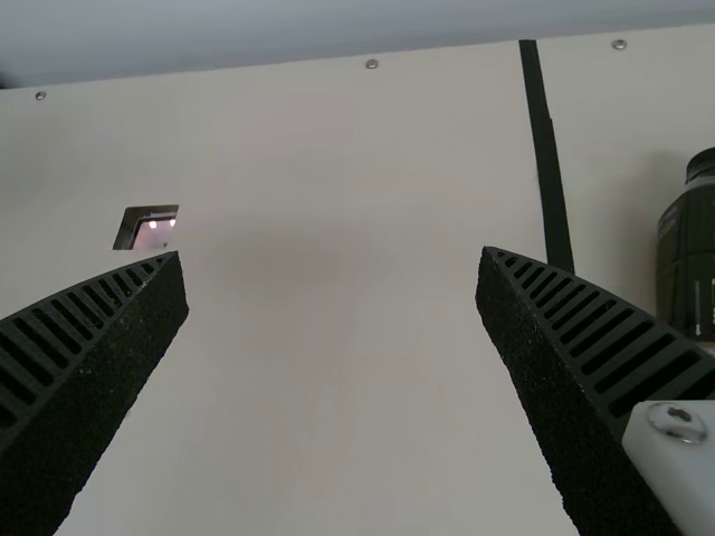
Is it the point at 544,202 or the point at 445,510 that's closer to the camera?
the point at 445,510
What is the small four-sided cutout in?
The cutout is in the pale surface.
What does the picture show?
Two black ridged gripper fingers reach over a pale, mostly empty surface with a small cutout, a dark strip and a dark bottle at the right edge.
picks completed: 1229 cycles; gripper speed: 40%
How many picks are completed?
1229 cycles
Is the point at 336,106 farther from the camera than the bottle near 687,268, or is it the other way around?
the point at 336,106
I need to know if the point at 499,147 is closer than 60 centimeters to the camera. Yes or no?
yes
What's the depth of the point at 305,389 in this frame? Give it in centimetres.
around 35 centimeters
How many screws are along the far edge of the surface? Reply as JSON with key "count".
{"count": 3}
